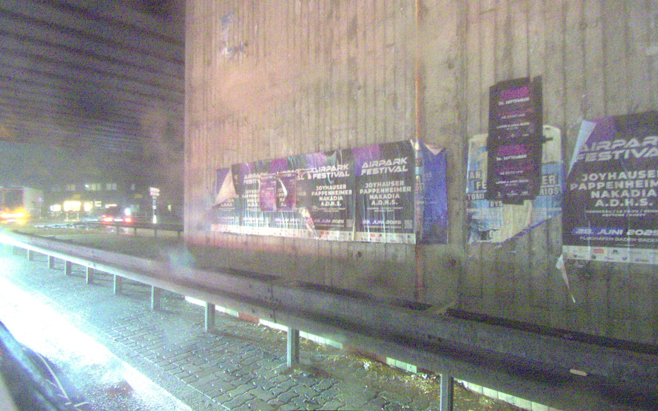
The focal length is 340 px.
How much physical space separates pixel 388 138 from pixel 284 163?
126 centimetres

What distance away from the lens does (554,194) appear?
7.12 feet

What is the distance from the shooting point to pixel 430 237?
268 centimetres

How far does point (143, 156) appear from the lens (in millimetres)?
21872

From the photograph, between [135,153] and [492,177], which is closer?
[492,177]

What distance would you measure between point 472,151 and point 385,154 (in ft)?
2.29

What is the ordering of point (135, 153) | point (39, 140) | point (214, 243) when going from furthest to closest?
point (135, 153) > point (39, 140) > point (214, 243)

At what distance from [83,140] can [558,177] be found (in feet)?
68.0

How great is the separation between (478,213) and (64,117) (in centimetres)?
1583

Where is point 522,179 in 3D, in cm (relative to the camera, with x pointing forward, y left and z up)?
(228, -133, 16)

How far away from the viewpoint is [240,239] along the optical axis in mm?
4151

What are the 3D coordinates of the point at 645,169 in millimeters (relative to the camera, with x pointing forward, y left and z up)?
(1907, -1794, 190)

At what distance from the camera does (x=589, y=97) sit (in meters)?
2.05

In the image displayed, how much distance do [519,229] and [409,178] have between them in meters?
0.87

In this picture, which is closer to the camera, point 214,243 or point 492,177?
point 492,177

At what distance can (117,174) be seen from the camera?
5614 cm

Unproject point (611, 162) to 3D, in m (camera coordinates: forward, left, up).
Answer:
(1.96, -1.65, 0.23)

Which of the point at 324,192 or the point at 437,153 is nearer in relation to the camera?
the point at 437,153

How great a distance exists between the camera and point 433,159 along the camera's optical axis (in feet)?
8.99

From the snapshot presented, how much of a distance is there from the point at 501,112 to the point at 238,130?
297 centimetres

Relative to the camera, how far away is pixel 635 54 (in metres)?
1.93

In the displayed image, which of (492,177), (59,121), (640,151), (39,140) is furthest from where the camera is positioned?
(39,140)

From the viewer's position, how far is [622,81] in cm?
197
